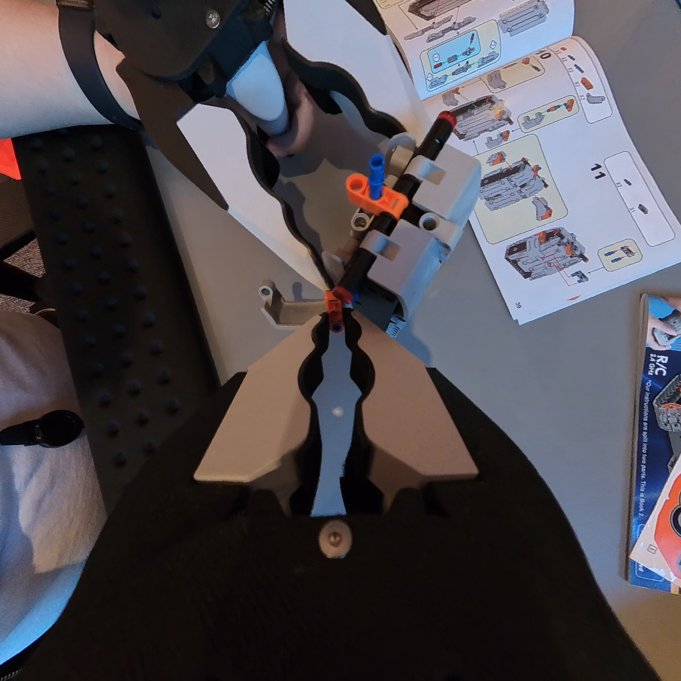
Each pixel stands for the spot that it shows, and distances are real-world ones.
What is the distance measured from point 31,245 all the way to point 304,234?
4.503 ft

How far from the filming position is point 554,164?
206 millimetres

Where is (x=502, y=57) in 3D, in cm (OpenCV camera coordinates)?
(12.2, -21.3, 21.5)

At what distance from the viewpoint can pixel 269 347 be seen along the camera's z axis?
218 mm

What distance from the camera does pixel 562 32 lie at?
0.212 m

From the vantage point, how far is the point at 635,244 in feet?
0.648

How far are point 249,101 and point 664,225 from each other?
277mm

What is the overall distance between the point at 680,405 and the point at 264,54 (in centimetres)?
31.5

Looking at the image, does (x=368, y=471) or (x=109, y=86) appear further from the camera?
(x=109, y=86)

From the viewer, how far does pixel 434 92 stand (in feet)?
0.720

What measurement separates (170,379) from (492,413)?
0.745 ft

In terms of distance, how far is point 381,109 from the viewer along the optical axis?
119mm

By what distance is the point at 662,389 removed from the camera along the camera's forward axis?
0.187 metres

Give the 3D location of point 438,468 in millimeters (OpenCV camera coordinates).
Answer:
(22, 29, 66)

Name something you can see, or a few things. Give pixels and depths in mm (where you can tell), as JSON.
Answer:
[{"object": "small orange connector", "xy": [334, 308]}, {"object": "loose grey curved panel", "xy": [291, 305], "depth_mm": 165}, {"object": "open instruction booklet", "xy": [589, 177], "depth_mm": 204}, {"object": "assembly", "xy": [424, 228], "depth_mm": 105}]

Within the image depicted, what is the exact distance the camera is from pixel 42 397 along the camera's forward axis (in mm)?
253

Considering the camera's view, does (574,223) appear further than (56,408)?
No

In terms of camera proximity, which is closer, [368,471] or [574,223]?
[368,471]
